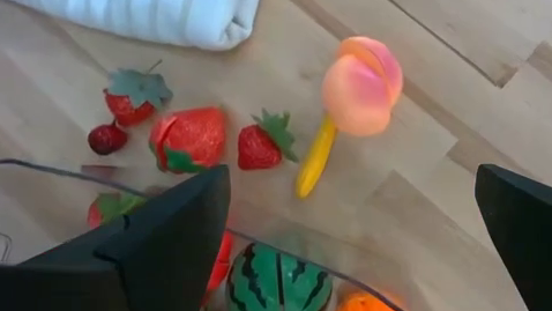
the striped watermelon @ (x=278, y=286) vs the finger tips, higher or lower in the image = lower
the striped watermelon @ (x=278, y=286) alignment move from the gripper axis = left: 3.8 centimetres, down: 10.0 centimetres
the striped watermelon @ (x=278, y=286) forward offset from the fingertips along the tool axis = 6.0 centimetres
